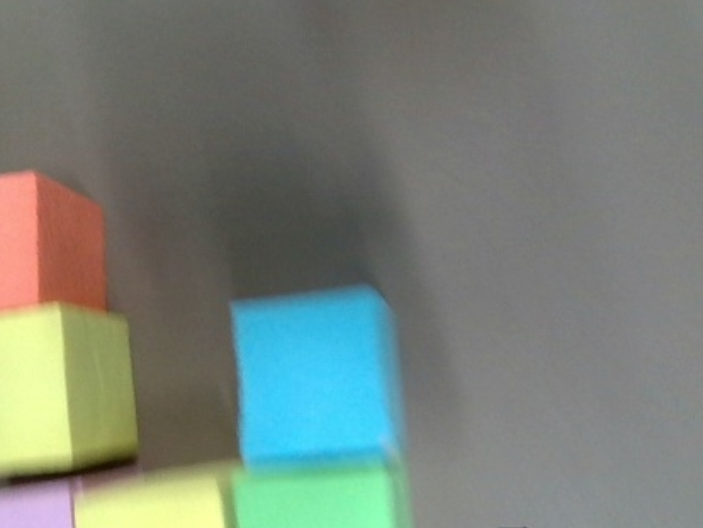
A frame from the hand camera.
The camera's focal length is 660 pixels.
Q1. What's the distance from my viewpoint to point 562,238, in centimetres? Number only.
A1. 30.4

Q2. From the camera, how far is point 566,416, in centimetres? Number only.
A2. 28.9

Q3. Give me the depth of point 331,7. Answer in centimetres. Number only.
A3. 34.3

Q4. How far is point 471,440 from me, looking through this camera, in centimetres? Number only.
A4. 29.2

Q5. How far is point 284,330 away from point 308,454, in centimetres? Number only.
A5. 4.7

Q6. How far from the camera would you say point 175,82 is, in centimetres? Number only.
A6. 34.7

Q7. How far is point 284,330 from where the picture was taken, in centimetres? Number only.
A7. 24.7

